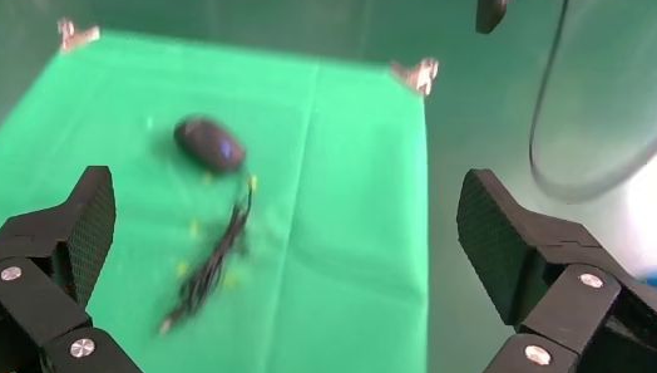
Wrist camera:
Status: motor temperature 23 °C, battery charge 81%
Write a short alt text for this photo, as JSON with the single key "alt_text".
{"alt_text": "View between two gripper jaws of a computer mouse with a bundled cord lying on a cloth"}
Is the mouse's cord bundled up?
Yes, the mouse's cord is gathered into a bundle.
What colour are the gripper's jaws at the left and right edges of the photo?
Black
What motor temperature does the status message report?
23 °C
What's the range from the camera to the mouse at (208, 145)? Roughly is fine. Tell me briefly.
Estimated at 63 cm.
